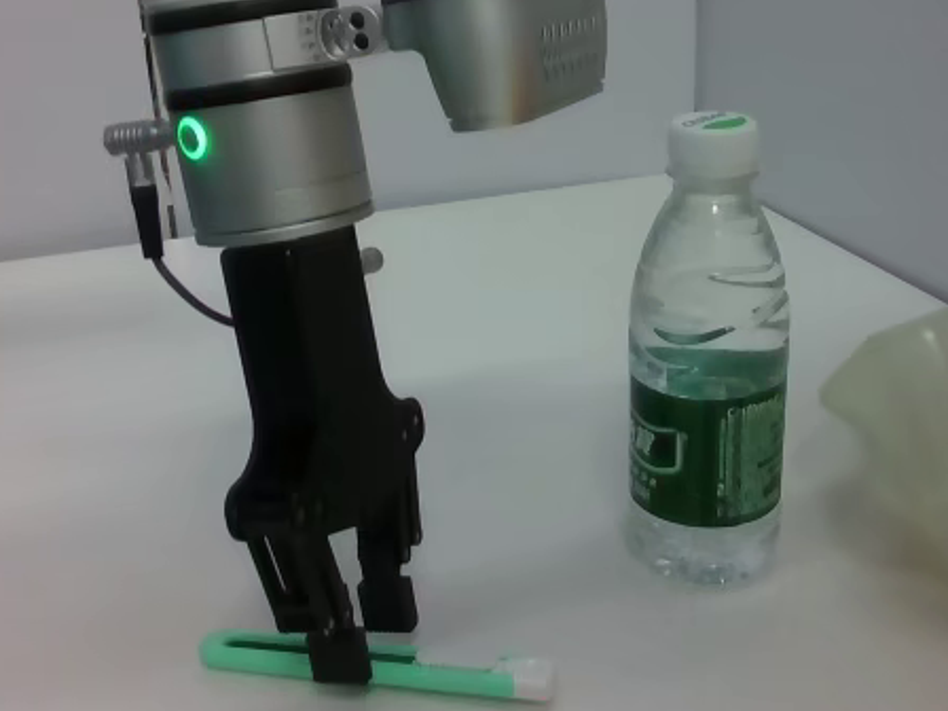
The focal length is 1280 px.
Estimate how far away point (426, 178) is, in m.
0.975
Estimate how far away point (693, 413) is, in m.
0.468
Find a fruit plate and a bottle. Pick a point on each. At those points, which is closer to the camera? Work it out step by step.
Fruit plate: at (942, 394), depth ~ 57.8 cm
Bottle: at (707, 299), depth ~ 45.9 cm
Compare the depths: 45.9 < 57.8
Answer: bottle
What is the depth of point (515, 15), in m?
0.368
